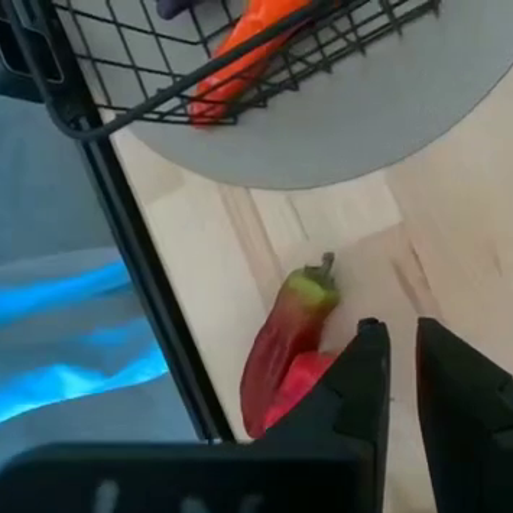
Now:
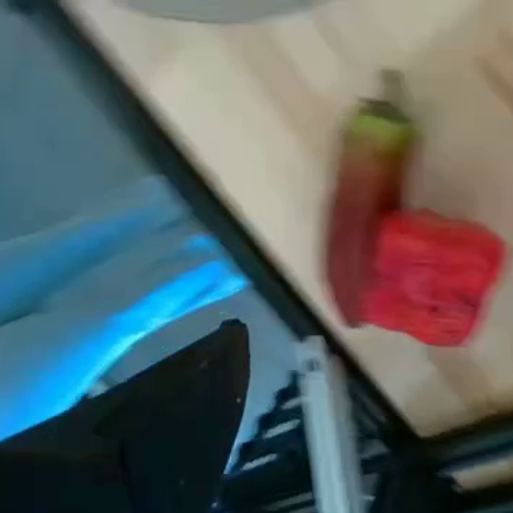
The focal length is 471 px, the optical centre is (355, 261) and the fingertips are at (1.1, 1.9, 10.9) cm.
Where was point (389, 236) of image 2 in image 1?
[296, 369]
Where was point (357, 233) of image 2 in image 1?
[275, 360]
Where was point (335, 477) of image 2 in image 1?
out of view
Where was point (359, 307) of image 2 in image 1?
[262, 416]
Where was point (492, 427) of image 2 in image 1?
out of view
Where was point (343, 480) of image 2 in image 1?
out of view
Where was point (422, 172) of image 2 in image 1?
[334, 326]
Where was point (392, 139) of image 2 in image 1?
[318, 299]
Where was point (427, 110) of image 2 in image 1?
[348, 284]
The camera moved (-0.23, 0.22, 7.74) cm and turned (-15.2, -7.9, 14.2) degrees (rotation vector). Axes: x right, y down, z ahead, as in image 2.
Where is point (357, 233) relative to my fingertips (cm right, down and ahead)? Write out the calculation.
Match in image 1: (275, 360)
Lens distortion: small
Corrected for the turn = (275, 360) rotated by (15.2, 7.9, -14.2) degrees = (352, 242)
Parallax in y = 242 - 233 = 9 px, too small to triangulate
Depth ~ 24.4 cm
Right of the camera = (x - centre x) * depth / focal length = (357 - 355) * 24.4 / 471 = 0.1 cm
Down from the camera = (y - centre y) * depth / focal length = (233 - 261) * 24.4 / 471 = -1.5 cm
From the fingertips = (right, down, depth) - fingertips = (0.1, -1.5, 24.4) - (1.1, 1.9, 10.9) = (-1.0, -3.4, 13.5) cm
Between the fingers? no
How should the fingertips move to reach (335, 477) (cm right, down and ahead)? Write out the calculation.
Match in image 1: out of view, so can't triangulate
Depth ~ 27.5 cm
Right of the camera = (x - centre x) * depth / focal length = (335 - 355) * 27.5 / 471 = -1.2 cm
Down from the camera = (y - centre y) * depth / focal length = (477 - 261) * 27.5 / 471 = 12.6 cm
From the fingertips = (right, down, depth) - fingertips = (-1.2, 12.6, 27.5) - (1.1, 1.9, 10.9) = (-2.3, 10.7, 16.6) cm
Between the fingers? no
